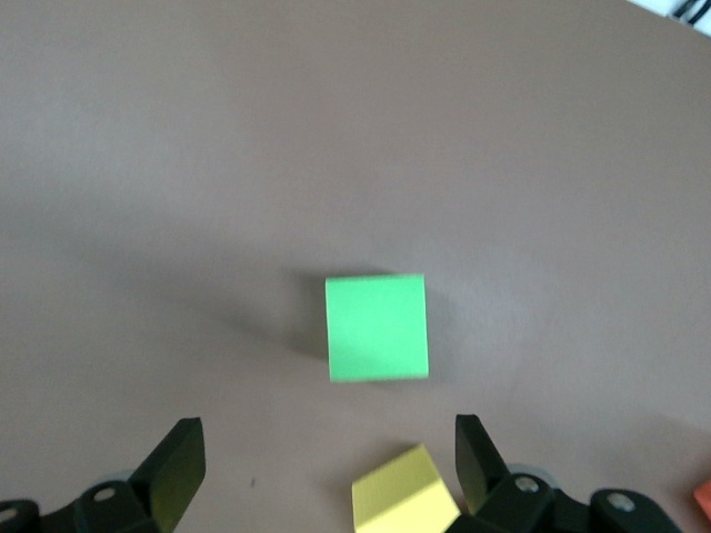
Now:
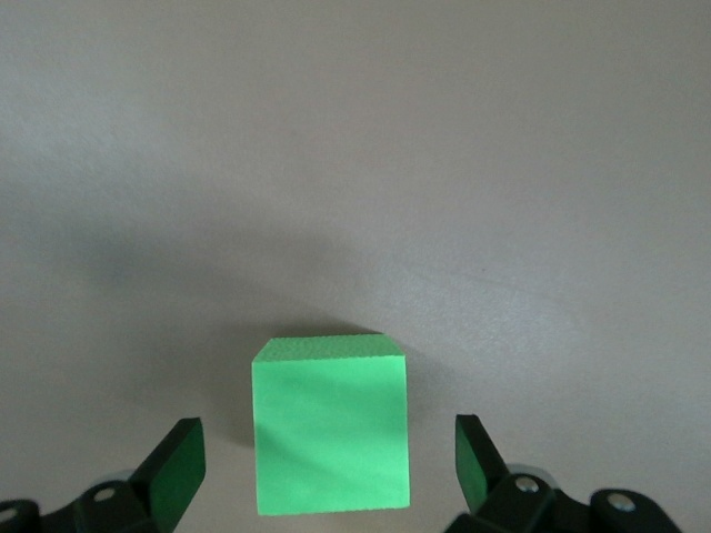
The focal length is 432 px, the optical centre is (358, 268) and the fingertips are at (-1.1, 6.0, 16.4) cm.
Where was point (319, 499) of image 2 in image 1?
[369, 370]
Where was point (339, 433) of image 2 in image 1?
[382, 328]
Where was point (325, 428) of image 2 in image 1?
[373, 325]
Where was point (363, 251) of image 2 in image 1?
[392, 218]
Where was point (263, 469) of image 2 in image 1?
[333, 351]
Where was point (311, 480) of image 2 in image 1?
[364, 358]
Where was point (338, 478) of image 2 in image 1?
[381, 357]
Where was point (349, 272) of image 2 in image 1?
[381, 234]
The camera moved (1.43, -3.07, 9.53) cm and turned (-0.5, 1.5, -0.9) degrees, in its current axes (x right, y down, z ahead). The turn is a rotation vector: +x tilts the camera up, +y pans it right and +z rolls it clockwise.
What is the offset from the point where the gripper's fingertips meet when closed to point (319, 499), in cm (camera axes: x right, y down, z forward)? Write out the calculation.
In image 1: (369, 370)
Lens distortion: small
Corrected for the turn = (369, 370) rotated by (0.5, -1.5, 0.9) degrees = (356, 366)
Shift in y = 366 - 499 = -133 px
Pixels from centre = 366 - 268 = 98 px
Depth = (focal length * move down - pixels from centre * move ahead) / shift = (432 * (-3.07) - 98 * 9.53) / (-133) = (-1326.24 - 933.94) / (-133) = -2260.18 / (-133) = 17.0 cm
Right of the camera = (x - centre x) * depth / focal length = (319 - 358) * 17.0 / 432 = -1.5 cm
Down from the camera = (y - centre y) * depth / focal length = (499 - 268) * 17.0 / 432 = 9.1 cm
Offset = (right, down, depth) - fingertips = (-1.5, 9.1, 17.0) - (-1.1, 6.0, 16.4) = (-0.4, 3.1, 0.6) cm
Between the fingers? no
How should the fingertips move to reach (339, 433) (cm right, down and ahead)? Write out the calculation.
In image 1: (382, 328)
Lens distortion: small
Corrected for the turn = (382, 328) rotated by (0.5, -1.5, 0.9) degrees = (370, 324)
Shift in y = 324 - 433 = -109 px
Pixels from centre = 324 - 268 = 56 px
Depth = (focal length * move down - pixels from centre * move ahead) / shift = (432 * (-3.07) - 56 * 9.53) / (-109) = (-1326.24 - 533.68) / (-109) = -1859.92 / (-109) = 17.1 cm
Right of the camera = (x - centre x) * depth / focal length = (339 - 358) * 17.1 / 432 = -0.8 cm
Down from the camera = (y - centre y) * depth / focal length = (433 - 268) * 17.1 / 432 = 6.5 cm
Offset = (right, down, depth) - fingertips = (-0.8, 6.5, 17.1) - (-1.1, 6.0, 16.4) = (0.3, 0.5, 0.7) cm
Between the fingers? maybe
